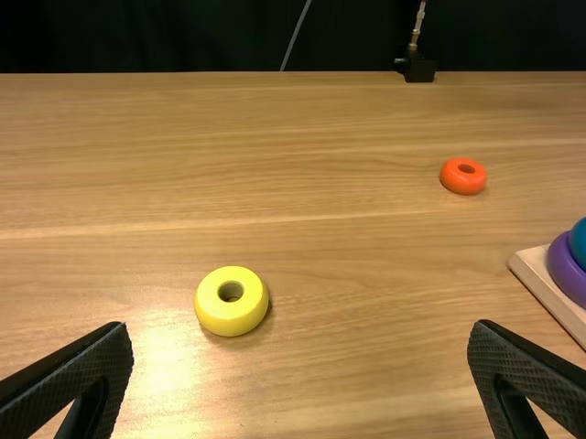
Prompt: depth of pixel (265, 83) relative to pixel (285, 369), how much more
Response: 323 millimeters

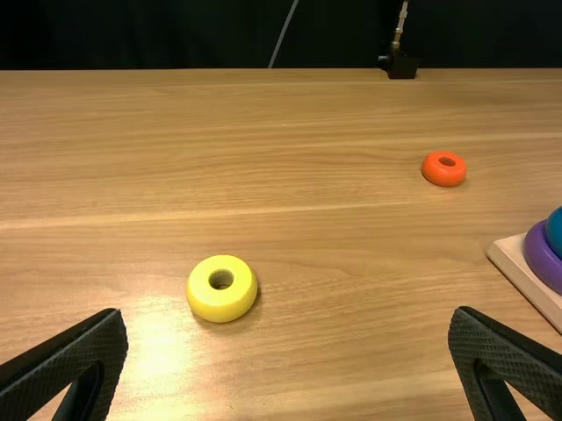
Prompt: depth of pixel (54, 308) relative to pixel (115, 382), how much more
Response: 155 millimeters

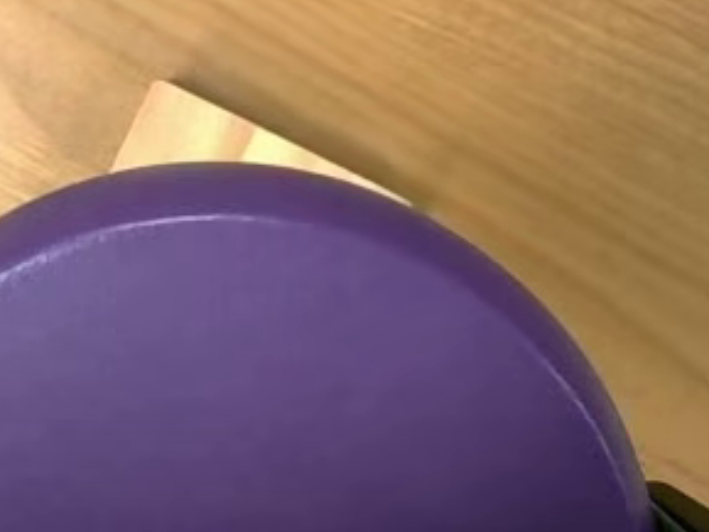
Prompt: depth of pixel (700, 23) relative to pixel (307, 523), how much more
Response: 226 millimeters

